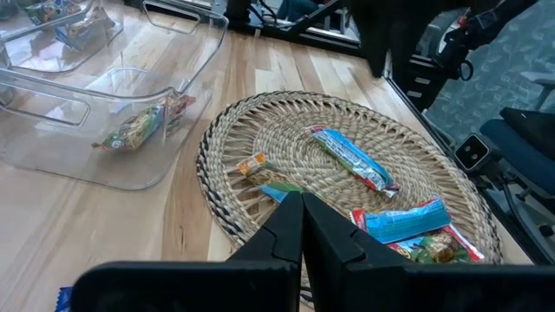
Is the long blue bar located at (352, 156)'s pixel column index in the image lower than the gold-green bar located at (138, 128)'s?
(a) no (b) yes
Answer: (a)
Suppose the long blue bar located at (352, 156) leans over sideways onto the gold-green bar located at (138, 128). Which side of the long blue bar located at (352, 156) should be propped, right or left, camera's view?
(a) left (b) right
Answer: (a)
